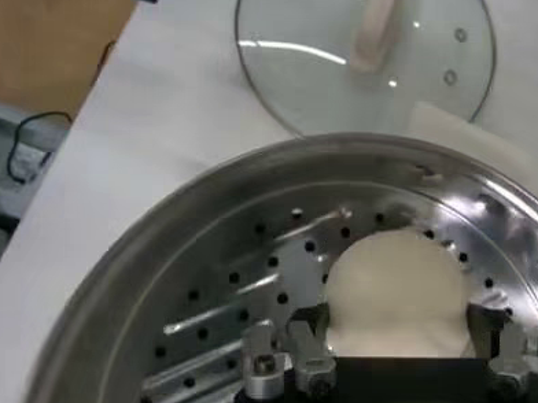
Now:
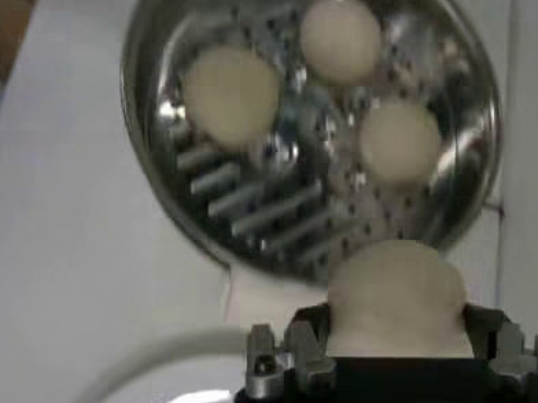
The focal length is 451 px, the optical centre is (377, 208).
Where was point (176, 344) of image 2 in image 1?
out of view
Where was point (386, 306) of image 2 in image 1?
moved
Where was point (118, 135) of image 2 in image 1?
hidden
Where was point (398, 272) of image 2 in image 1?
moved
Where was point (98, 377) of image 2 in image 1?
out of view
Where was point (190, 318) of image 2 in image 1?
out of view
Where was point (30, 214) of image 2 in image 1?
out of view
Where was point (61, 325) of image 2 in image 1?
out of view
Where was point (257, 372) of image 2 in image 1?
on the gripper
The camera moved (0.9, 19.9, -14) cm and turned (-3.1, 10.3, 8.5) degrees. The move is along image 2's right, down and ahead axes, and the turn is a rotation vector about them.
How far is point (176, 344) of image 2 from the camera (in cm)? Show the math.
In image 1: out of view, so can't triangulate
Depth ≈ 45.9 cm
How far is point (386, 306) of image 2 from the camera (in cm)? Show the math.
In image 1: it moved, so can't triangulate
Depth ≈ 22.3 cm
